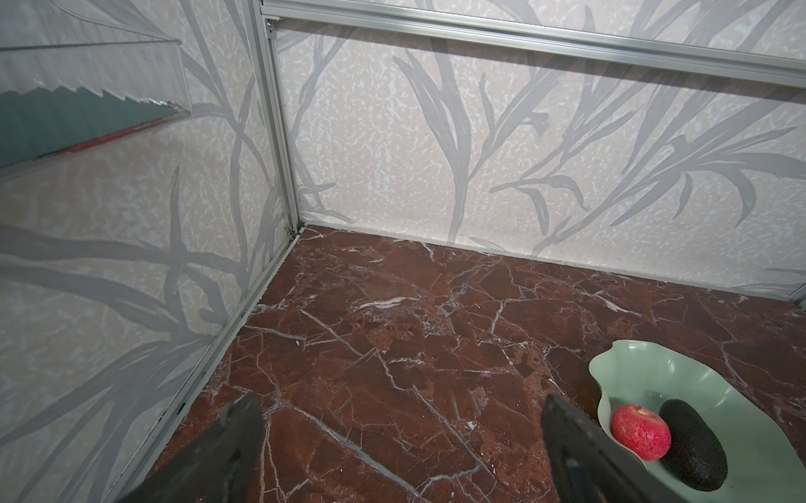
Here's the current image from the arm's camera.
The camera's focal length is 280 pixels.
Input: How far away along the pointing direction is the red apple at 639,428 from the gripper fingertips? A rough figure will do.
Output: 15 cm.
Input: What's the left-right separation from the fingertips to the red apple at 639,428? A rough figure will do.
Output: 30 cm right.
